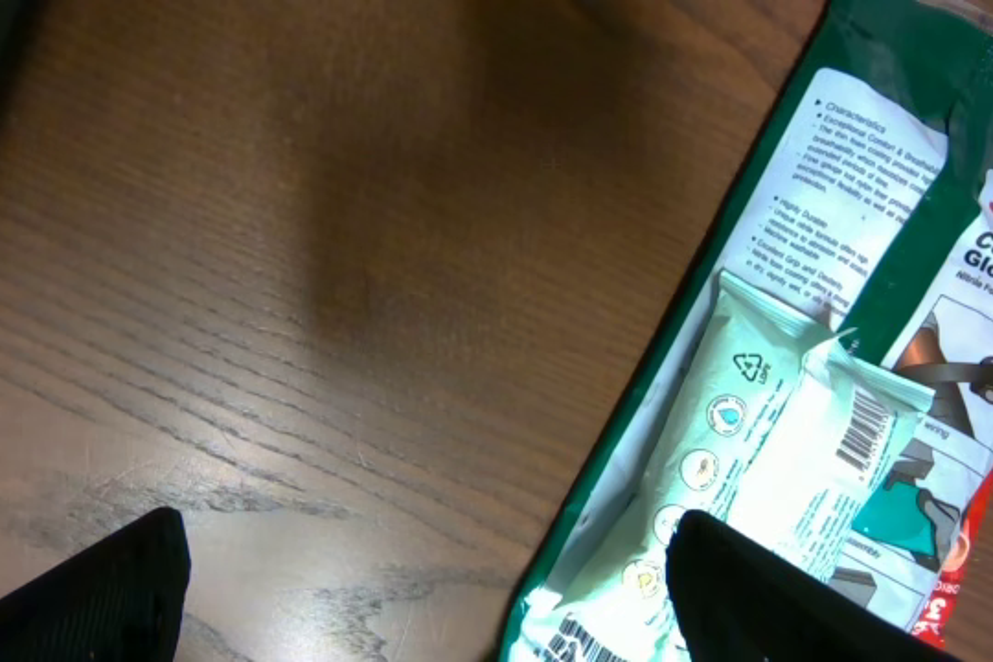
How far away from the fingertips is the small packet at pixel (793, 420) in cm? Digits only.
Answer: 14.8
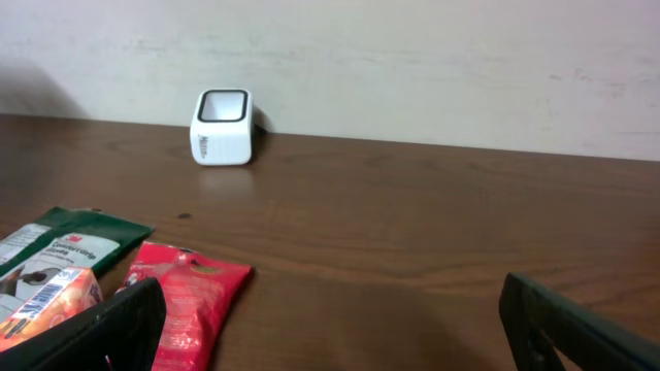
How far away from the fingertips is the small orange box at pixel (69, 294) in cm? Digits only.
Answer: 23.7
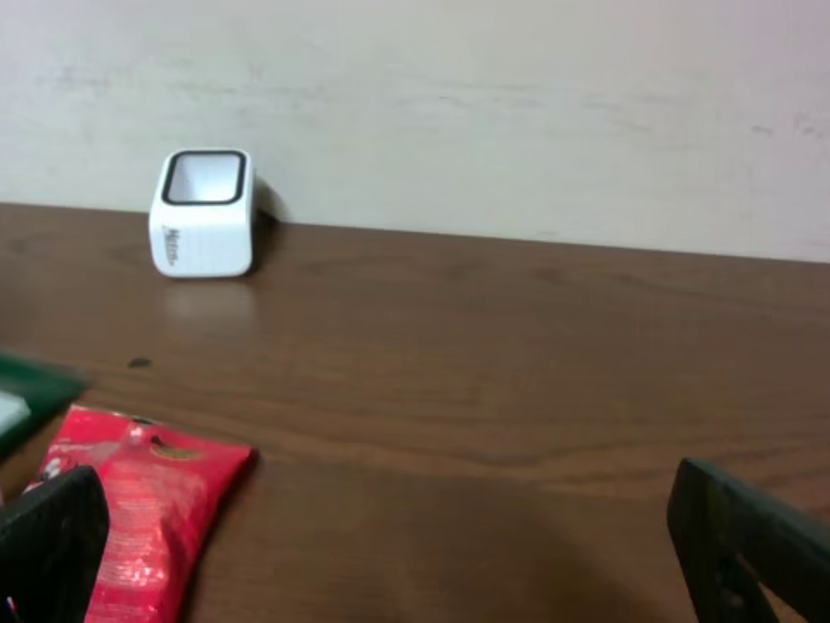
How far away from the fingertips is the red snack bag at pixel (166, 469) in cm? Digits only.
Answer: 21.1
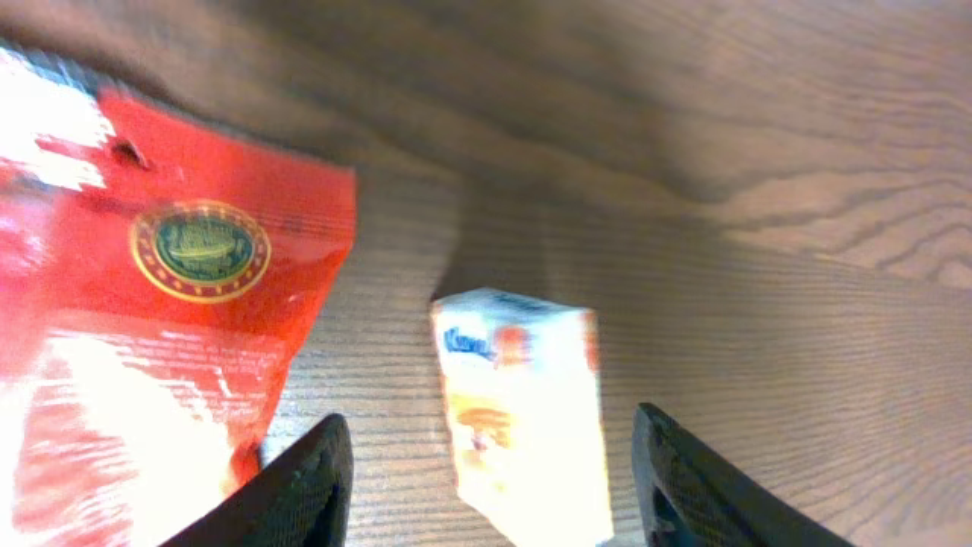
How far away from the fingertips is the small packet at pixel (514, 341) in cm? Digits only.
Answer: 3.9
